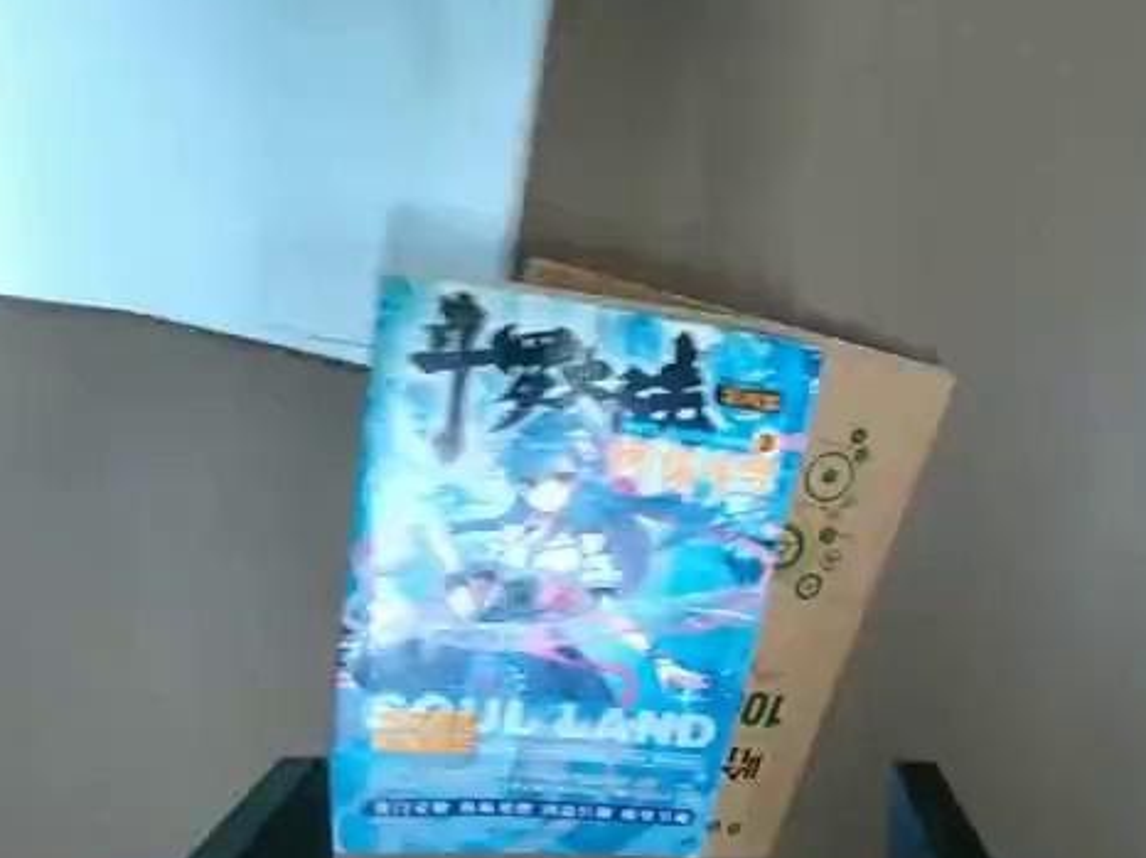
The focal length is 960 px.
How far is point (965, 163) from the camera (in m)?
0.358
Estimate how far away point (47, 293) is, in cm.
28.5
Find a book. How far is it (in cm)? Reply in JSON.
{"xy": [576, 576], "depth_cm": 32.8}
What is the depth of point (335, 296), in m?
0.307
